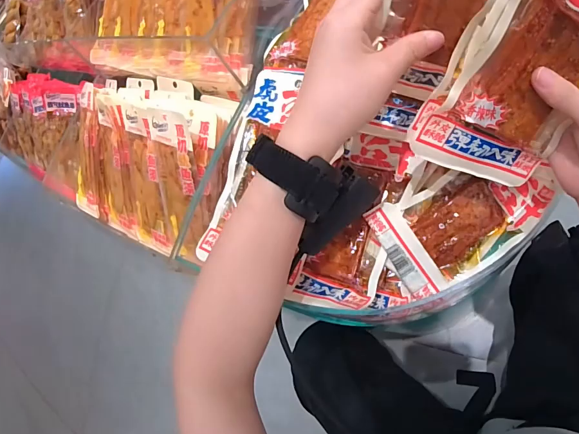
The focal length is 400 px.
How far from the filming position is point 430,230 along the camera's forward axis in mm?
307

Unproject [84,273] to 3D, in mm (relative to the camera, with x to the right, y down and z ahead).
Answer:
(-675, 197, 1150)

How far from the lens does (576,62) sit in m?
0.169

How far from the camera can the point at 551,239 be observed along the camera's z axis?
0.268 metres

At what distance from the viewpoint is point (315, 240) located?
0.285m

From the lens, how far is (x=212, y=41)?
0.358 meters

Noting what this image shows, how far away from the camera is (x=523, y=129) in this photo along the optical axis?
0.700 feet

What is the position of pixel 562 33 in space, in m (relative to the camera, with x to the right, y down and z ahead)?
(0.144, -0.099, 0.160)

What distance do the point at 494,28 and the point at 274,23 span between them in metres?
0.277

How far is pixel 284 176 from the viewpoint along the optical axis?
0.231 metres

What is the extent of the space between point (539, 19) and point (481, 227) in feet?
0.602

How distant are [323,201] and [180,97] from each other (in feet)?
0.812

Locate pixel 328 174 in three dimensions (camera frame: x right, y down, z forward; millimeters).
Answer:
(23, -25, 233)

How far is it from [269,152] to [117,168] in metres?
0.292

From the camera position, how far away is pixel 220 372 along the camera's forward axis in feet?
0.865

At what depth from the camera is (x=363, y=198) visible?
0.920ft
